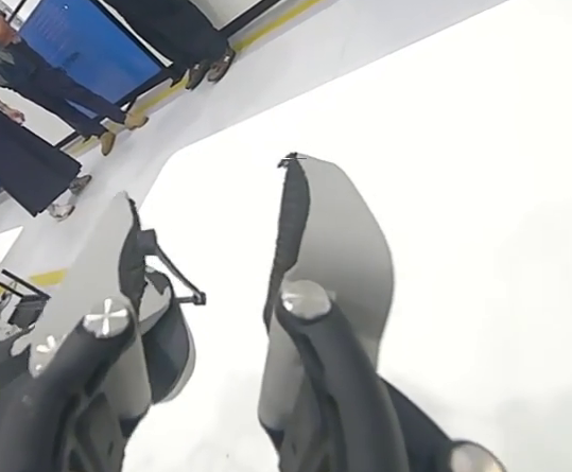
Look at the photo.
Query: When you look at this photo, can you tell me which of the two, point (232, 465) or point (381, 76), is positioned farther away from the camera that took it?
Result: Point (381, 76)
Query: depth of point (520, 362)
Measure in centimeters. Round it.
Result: 26 cm
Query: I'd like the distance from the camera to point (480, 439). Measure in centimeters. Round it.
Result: 25 cm
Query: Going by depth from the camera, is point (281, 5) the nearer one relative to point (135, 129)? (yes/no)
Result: Yes
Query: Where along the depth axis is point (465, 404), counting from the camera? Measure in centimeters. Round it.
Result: 26 cm
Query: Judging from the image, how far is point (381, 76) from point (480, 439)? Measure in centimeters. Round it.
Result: 34 cm
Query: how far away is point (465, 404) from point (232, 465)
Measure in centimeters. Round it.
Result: 15 cm
